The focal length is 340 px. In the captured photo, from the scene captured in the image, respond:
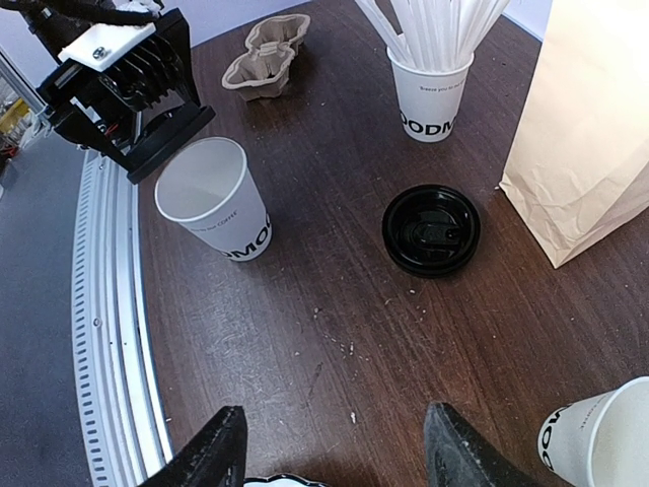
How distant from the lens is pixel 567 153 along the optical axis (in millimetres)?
213

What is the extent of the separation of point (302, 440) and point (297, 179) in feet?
0.90

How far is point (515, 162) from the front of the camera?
28.8 centimetres

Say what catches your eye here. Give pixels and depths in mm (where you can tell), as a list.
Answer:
- open white paper cup [209,199]
- cardboard cup carrier [269,45]: 470 mm
- round black lid [169,132]: 213 mm
- tan paper bag [588,152]: 190 mm

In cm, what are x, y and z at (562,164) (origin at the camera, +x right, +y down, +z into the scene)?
(18.2, -5.9, 22.2)

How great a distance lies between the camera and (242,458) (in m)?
0.09

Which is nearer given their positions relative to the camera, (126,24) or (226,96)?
(126,24)

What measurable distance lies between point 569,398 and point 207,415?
1.101 ft

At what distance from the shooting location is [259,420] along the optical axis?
0.28 meters

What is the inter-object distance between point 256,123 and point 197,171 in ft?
0.64

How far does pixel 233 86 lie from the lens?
42.8 cm

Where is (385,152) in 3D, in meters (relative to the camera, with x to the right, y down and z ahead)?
(0.065, -0.102, 0.386)

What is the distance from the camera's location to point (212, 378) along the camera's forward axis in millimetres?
301

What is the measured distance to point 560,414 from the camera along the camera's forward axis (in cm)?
20.6

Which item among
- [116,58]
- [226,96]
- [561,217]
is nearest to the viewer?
[116,58]

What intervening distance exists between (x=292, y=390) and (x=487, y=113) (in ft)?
1.29

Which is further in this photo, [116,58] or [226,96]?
[226,96]

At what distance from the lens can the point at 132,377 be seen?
0.31 m
